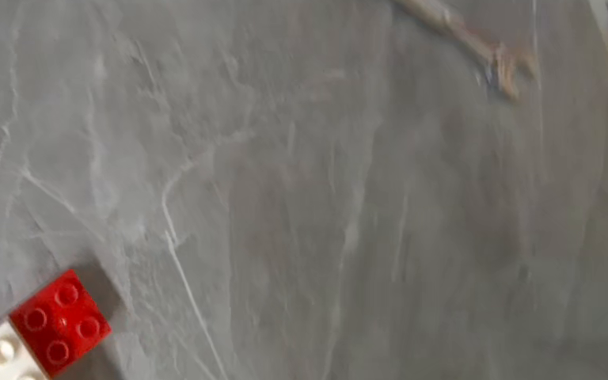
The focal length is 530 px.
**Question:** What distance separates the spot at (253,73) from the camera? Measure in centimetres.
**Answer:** 28.4 cm.

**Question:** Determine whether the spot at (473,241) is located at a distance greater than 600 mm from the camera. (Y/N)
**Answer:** N.

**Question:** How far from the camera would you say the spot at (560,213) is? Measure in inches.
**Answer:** 14.9 in.

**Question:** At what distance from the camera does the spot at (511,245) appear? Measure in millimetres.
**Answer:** 358 mm.

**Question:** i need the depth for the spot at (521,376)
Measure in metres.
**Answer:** 0.354 m.

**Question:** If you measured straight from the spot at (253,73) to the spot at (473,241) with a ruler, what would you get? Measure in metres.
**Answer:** 0.155 m.

